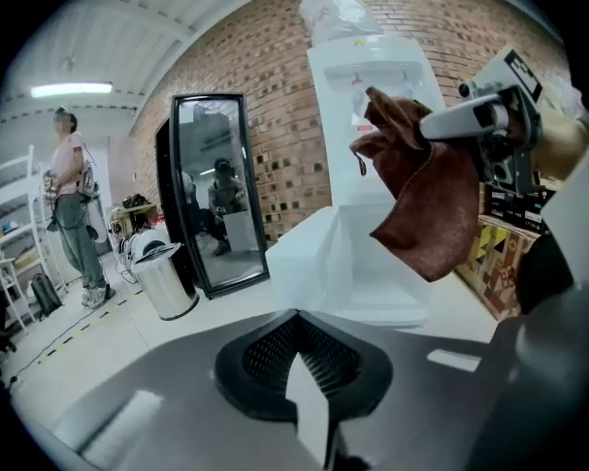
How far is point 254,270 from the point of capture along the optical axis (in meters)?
0.787

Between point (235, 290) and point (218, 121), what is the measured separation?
86.4cm

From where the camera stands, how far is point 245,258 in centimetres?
75.4

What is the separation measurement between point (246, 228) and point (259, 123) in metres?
0.622

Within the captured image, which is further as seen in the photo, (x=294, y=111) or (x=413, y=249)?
(x=294, y=111)

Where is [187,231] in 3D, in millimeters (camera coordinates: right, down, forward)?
(-470, -20, 566)

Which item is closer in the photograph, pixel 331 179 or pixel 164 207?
pixel 331 179

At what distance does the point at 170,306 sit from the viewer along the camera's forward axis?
528 mm

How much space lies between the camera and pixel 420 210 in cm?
10.1

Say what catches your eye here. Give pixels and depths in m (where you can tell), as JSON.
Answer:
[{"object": "dispenser", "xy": [339, 137], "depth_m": 0.285}, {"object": "cloth", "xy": [426, 194]}]

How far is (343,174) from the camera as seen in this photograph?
0.986ft

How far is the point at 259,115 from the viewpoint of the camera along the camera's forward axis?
28.08 inches

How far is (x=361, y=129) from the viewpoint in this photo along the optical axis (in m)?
0.274

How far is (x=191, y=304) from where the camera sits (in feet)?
2.009

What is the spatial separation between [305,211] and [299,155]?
300 mm

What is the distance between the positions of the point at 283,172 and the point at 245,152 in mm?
224

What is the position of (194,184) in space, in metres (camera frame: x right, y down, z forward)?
(-0.453, -0.232, 0.575)

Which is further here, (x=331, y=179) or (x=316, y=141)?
(x=316, y=141)
